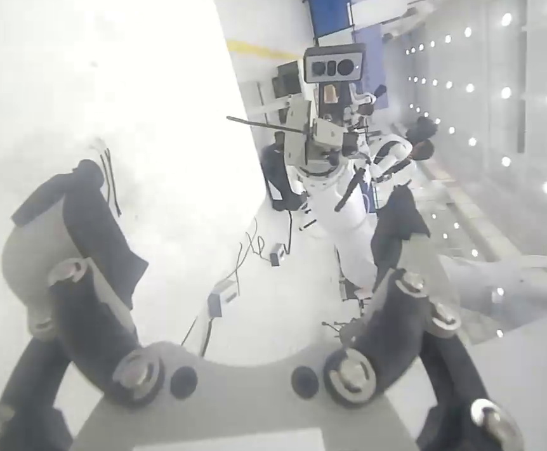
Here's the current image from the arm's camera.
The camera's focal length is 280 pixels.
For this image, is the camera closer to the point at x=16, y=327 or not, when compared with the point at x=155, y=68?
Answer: yes
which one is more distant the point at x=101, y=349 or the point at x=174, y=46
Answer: the point at x=174, y=46
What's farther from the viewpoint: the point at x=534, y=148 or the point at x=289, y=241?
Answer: the point at x=534, y=148
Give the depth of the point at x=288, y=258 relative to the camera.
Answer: roughly 314.5 centimetres
